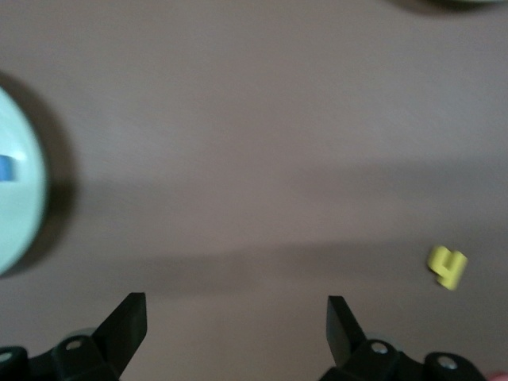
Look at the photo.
Query: How far back from the lens is the green plate at pixel x=24, y=175?
Result: 10.6in
Query: Give me the in-plane correction for aiming the gripper at the green plate at pixel x=24, y=175.
Result: left: 7.7in; up: 2.7in
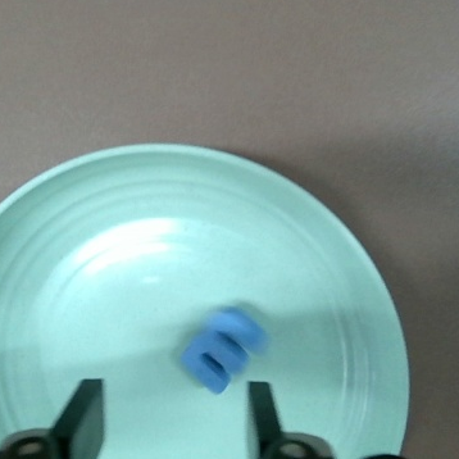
Query: How far back from the lens is the green plate at pixel x=91, y=276?
Result: 8.7in
Query: Give me the in-plane correction for aiming the gripper at the green plate at pixel x=91, y=276.
Result: left: 1.6in; up: 1.5in
